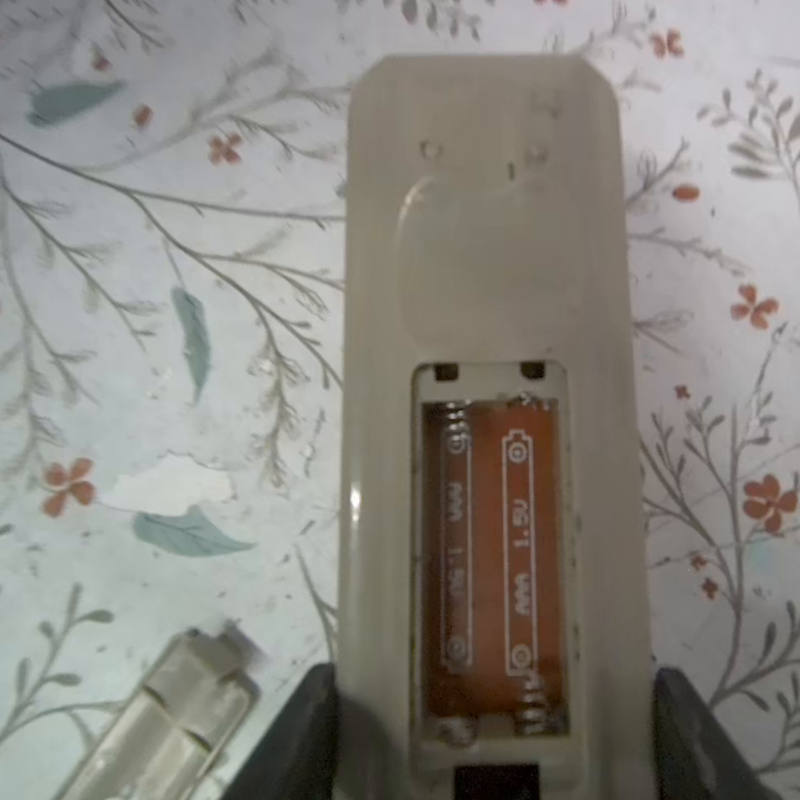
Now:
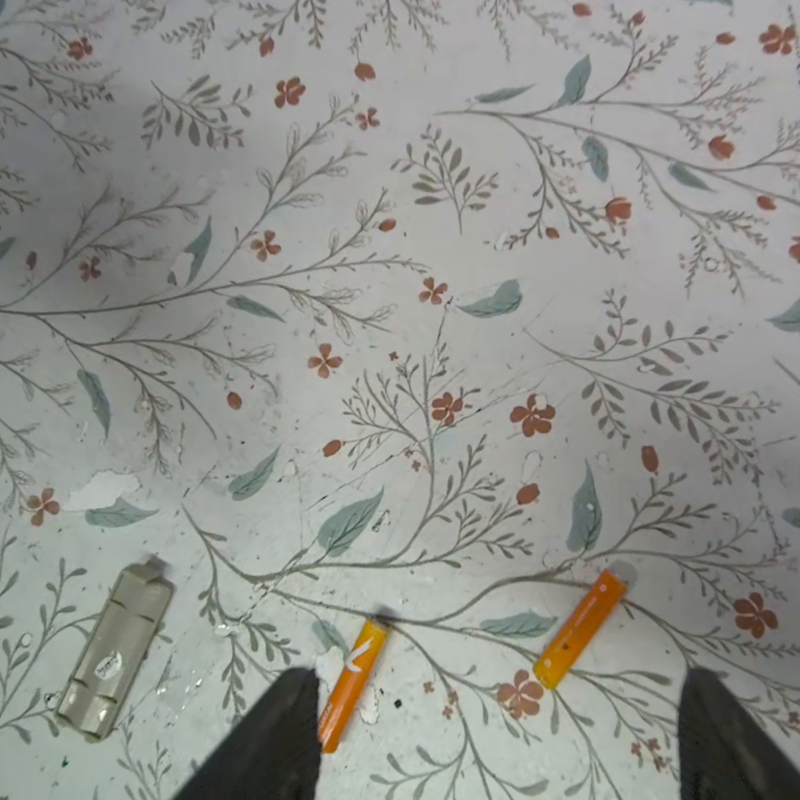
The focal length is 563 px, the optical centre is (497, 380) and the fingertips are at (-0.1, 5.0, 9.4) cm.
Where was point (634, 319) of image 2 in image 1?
out of view
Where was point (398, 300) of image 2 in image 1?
[695, 307]
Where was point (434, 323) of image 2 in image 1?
[754, 357]
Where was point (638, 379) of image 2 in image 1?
out of view
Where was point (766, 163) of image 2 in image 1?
out of view
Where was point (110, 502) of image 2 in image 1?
[178, 509]
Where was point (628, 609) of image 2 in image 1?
out of view
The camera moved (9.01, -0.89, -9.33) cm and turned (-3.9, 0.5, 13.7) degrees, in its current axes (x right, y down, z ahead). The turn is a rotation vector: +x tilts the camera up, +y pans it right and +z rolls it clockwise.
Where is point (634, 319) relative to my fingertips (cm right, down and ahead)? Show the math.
Same point in image 1: out of view, so can't triangulate
Depth by eye ≈ 23.4 cm
Right of the camera = (x − centre x) × depth / focal length = (634 − 497) × 23.4 / 563 = 5.7 cm
Down from the camera = (y − centre y) × depth / focal length = (319 − 380) × 23.4 / 563 = -2.5 cm
Offset = (right, down, depth) − fingertips = (5.7, -2.5, 23.4) − (-0.1, 5.0, 9.4) = (5.8, -7.5, 14.0) cm
Between the fingers? no
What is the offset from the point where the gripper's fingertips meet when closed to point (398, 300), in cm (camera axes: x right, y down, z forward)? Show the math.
Same point in image 1: (695, 307)
Lens distortion: small
With the camera's turn undone = (695, 307) rotated by (3.9, -0.5, -13.7) degrees = (665, 223)
Parallax in x = 665 − 398 = 267 px
Pixels from centre = 665 − 497 = 168 px
Depth = (focal length × move right − pixels from centre × move ahead) / parallax = (563 × 9.01 − 168 × (-9.33)) / 267 = (5072.63 − (-1567.44)) / 267 = 6640.07 / 267 = 24.9 cm
Right of the camera ≈ -4.4 cm
Down from the camera ≈ -3.3 cm
Offset = (right, down, depth) − fingertips = (-4.4, -3.3, 24.9) − (-0.1, 5.0, 9.4) = (-4.3, -8.3, 15.5) cm
Between the fingers? no
